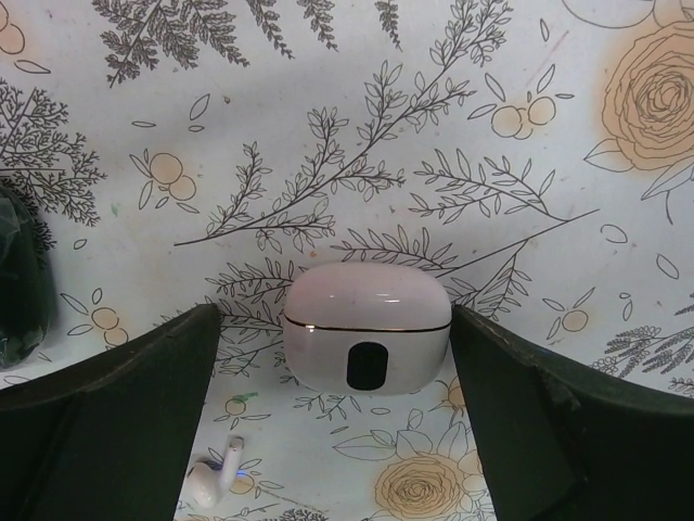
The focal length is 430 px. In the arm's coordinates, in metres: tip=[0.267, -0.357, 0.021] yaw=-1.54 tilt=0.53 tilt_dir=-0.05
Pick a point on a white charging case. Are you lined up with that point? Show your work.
White charging case: pixel (367, 325)
Where the gripper would land: (334, 315)
Error right in the picture ≈ 0.009 m
Error up in the picture ≈ 0.008 m, ignoring height (the point only appears below the landing spot because of the viewpoint)
Picture right, in the arm's axes = (cos(yaw), sin(yaw)) = (cos(-1.54), sin(-1.54)) = (0.031, -1.000)
Picture up, in the arm's axes = (-sin(yaw), cos(yaw)) = (1.000, 0.031)
Move = error right × picture right + error up × picture up = 0.009 × (0.031, -1.000) + 0.008 × (1.000, 0.031) = (0.008, -0.009) m
Target = tip + move = (0.267, -0.357) + (0.008, -0.009) = (0.275, -0.366) m
Length of the move = √(0.008² + (-0.009)²) = 0.012 m
Lined up (within 0.02 m)? 0.012 < 0.02, so yes
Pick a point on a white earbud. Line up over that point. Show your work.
White earbud: pixel (208, 483)
Where the gripper would land: (334, 315)
Error right in the picture ≈ -0.050 m
Error up in the picture ≈ -0.073 m
Picture right, in the arm's axes = (cos(yaw), sin(yaw)) = (cos(-1.54), sin(-1.54)) = (0.031, -1.000)
Picture up, in the arm's axes = (-sin(yaw), cos(yaw)) = (1.000, 0.031)
Move = error right × picture right + error up × picture up = -0.050 × (0.031, -1.000) + (-0.073) × (1.000, 0.031) = (-0.075, 0.048) m
Target = tip + move = (0.267, -0.357) + (-0.075, 0.048) = (0.192, -0.309) m
Length of the move = √((-0.075)² + 0.048²) = 0.089 m
Lined up already (within 0.02 m)? 0.089 ≥ 0.02, so no
